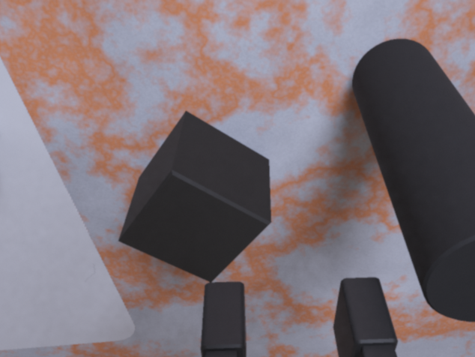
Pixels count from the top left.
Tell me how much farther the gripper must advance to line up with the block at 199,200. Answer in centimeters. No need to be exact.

4 centimeters more.

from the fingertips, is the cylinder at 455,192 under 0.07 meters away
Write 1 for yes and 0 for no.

1

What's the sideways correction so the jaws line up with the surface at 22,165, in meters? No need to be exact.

Roughly 0.10 meters to the left for the surface at 22,165.

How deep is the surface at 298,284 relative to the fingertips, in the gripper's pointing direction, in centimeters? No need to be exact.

Still 7 centimeters.

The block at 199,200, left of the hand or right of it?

The answer is left.

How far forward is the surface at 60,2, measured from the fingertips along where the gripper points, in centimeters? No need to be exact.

Approximately 8 centimeters.

